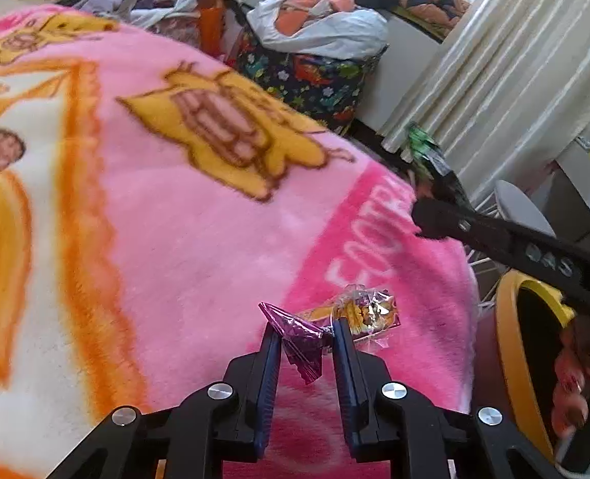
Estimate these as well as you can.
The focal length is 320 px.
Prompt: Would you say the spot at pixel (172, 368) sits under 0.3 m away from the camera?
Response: yes

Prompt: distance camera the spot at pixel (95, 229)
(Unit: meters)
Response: 0.147 m

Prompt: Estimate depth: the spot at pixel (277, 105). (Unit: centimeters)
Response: 31.6 cm

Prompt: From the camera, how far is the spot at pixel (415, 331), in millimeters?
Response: 204 mm

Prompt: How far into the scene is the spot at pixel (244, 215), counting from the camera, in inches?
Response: 8.1 in

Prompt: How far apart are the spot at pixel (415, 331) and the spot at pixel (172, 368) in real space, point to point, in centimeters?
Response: 16.0 cm

